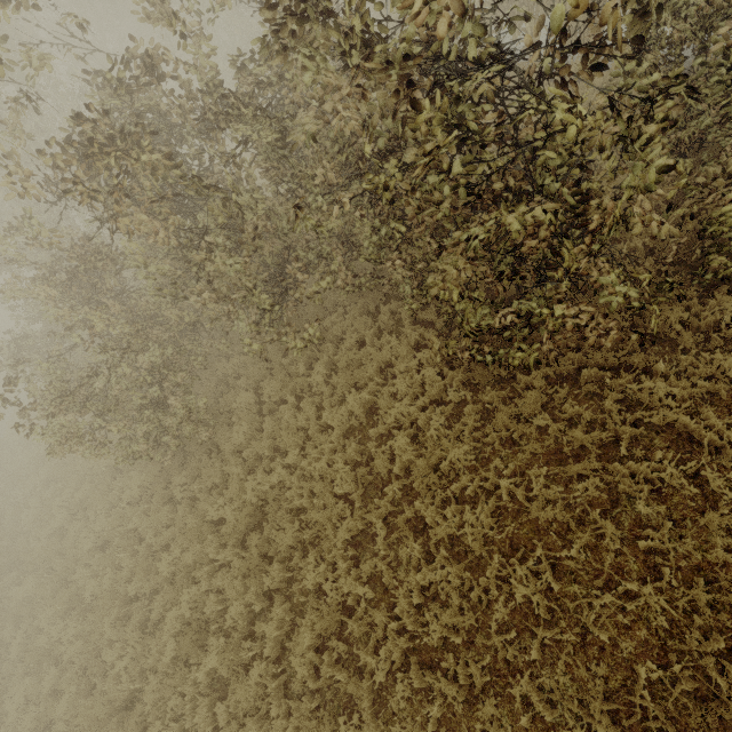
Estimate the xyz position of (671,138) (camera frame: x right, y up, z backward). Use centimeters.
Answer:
(477, 354, -571)

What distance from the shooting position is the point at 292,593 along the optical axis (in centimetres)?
721

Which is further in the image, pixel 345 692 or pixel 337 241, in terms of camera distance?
pixel 337 241

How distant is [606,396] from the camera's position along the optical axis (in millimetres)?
6055

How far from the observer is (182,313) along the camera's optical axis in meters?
9.75

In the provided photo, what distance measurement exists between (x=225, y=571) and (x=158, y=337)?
6030mm

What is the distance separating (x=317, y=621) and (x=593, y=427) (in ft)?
18.2

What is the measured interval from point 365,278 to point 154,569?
29.1ft

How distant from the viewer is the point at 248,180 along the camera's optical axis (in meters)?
6.15

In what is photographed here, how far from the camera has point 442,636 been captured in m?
5.56

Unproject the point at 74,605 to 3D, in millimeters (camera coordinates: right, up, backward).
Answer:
(-7934, -6532, -9977)

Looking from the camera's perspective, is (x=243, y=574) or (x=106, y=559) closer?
(x=243, y=574)

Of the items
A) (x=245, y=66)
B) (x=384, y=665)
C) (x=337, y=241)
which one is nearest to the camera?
(x=384, y=665)

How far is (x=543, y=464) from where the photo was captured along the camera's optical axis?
239 inches

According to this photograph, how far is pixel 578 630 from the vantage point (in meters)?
4.87

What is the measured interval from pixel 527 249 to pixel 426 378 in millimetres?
3878

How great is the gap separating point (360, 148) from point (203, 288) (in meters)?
4.03

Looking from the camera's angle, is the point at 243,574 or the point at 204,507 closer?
the point at 243,574

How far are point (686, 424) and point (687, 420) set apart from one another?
4.4 inches

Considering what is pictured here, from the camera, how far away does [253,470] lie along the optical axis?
9219 millimetres

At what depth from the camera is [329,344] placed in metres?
9.45

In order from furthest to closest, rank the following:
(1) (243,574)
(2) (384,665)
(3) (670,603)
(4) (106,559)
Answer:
(4) (106,559) → (1) (243,574) → (2) (384,665) → (3) (670,603)

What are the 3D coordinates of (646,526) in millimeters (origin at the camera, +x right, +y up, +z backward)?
(3896, -2230, -5078)
